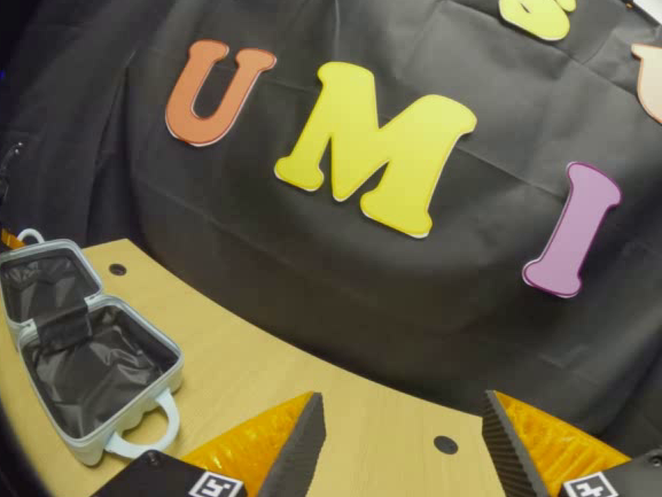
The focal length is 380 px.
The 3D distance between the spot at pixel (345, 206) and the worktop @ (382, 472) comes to 21.7 inches.
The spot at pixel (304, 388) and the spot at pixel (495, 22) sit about 37.0 inches from each other.
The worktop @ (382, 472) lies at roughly 18.3 inches from the camera.
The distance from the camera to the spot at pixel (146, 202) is 34.8 inches.
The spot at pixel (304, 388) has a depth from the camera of 25.4 inches.
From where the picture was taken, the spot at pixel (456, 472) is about 19.1 inches away.
